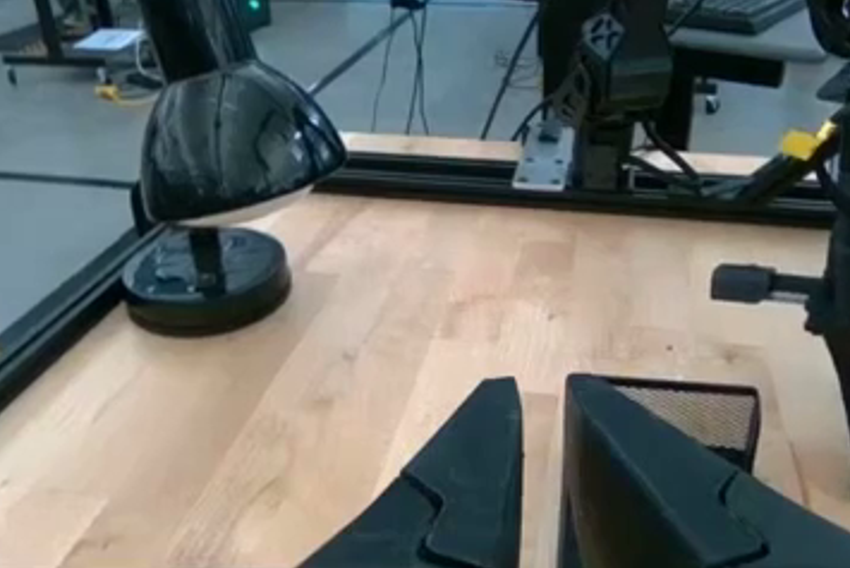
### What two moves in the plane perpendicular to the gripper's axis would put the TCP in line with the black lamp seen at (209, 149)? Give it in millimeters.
158 to the left, then 36 down

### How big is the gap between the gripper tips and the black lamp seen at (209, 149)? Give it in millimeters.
383

